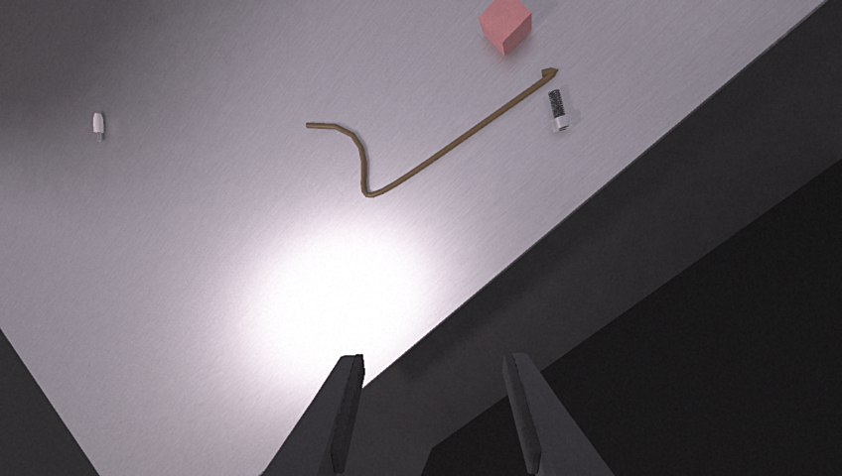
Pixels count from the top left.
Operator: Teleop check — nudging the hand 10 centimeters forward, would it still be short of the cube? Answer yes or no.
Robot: yes
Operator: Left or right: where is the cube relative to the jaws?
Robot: right
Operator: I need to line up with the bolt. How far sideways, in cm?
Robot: right 10.6 centimeters
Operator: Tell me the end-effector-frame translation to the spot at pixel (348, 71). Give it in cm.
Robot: left 8.3 centimeters, then up 7.5 centimeters, then forward 32.7 centimeters
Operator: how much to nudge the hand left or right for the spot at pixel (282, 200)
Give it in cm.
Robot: left 16.3 centimeters
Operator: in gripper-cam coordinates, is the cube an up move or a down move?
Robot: up
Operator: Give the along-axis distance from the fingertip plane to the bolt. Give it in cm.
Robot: 24.8 centimeters
